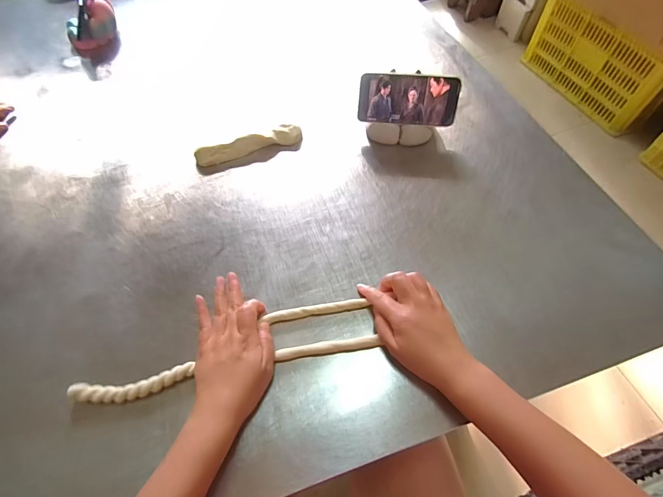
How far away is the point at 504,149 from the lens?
23.56 inches

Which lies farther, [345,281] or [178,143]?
[178,143]

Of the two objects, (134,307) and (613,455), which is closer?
(134,307)

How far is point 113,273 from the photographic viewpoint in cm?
46.7

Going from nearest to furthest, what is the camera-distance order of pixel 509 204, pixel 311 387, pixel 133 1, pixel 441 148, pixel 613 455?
pixel 311 387
pixel 509 204
pixel 441 148
pixel 133 1
pixel 613 455

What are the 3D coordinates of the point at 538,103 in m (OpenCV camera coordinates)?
(1.009, -0.705, 1.815)

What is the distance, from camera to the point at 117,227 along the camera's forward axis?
19.91 inches

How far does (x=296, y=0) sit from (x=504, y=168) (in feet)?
2.29

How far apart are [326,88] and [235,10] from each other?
0.39 metres

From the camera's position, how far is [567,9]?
1.51m

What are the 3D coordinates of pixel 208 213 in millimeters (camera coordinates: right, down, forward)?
(-181, -51, 527)

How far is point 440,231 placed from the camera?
511 millimetres

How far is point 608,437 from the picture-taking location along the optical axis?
38.69 inches

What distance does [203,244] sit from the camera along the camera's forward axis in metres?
0.50

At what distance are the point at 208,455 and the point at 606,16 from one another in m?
1.89

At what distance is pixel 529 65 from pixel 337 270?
6.036ft

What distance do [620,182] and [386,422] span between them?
67.30 inches

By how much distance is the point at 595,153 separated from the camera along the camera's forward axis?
1.59 m

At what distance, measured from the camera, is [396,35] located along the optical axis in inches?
31.49

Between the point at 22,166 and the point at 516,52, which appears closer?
the point at 22,166

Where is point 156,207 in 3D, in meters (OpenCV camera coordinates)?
(-0.261, -0.061, 0.529)

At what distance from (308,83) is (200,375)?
0.60 metres

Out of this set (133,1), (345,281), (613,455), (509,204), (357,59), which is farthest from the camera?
(613,455)
